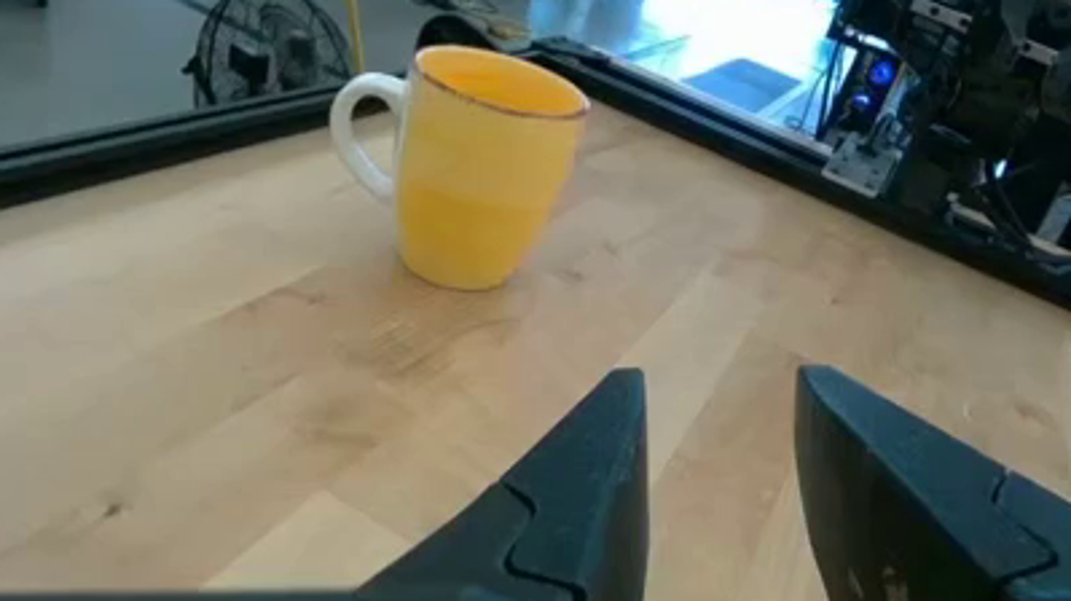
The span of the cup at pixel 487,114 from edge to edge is 12.0 cm.
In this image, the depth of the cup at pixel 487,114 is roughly 38.3 cm.
